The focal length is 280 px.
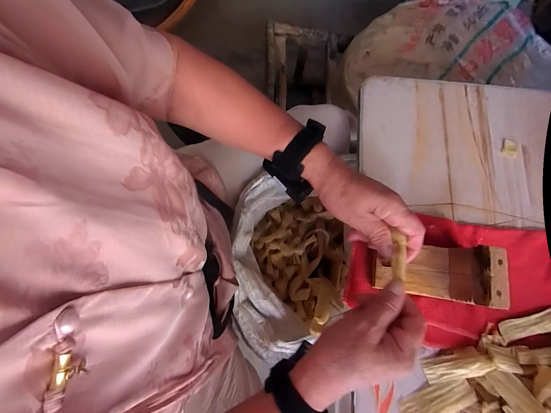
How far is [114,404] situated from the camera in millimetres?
172

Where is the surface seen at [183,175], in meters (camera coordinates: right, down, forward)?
(-0.077, -0.026, 0.230)

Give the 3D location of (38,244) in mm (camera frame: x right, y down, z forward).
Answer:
(-119, 19, 139)

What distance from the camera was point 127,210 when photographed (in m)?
0.180

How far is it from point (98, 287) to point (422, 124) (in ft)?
1.393

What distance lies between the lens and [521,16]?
1.865 ft

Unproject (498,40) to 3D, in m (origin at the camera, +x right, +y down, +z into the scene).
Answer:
(0.468, -0.349, 0.580)

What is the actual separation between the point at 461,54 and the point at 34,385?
0.749m

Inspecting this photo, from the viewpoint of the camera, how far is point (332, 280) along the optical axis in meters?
0.519

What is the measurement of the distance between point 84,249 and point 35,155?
55 mm

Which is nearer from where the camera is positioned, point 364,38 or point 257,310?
point 257,310

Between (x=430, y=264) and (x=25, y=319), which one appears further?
(x=430, y=264)

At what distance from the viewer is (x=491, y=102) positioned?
403mm

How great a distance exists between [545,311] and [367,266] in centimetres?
21.3

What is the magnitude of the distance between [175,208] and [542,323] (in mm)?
428

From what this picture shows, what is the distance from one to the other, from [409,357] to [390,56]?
59.9 cm

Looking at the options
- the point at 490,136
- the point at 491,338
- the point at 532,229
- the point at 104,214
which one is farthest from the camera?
the point at 490,136

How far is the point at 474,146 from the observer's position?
38.9 centimetres

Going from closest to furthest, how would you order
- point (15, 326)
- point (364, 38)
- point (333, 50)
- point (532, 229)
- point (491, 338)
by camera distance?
point (15, 326), point (491, 338), point (532, 229), point (364, 38), point (333, 50)

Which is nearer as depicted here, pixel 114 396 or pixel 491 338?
pixel 114 396

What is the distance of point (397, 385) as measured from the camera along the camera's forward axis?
12.70 inches

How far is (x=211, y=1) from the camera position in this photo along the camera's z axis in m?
0.985

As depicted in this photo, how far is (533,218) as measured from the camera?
362 millimetres
